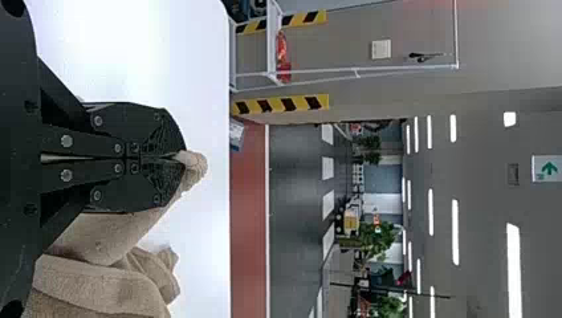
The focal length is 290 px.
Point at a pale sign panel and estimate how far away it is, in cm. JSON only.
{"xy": [538, 160], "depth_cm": 241.8}
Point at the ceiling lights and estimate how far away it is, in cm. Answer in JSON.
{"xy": [514, 264], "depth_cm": 329.0}
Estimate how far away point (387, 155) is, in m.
12.449
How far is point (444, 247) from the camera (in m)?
6.419
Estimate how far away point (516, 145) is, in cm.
327.2
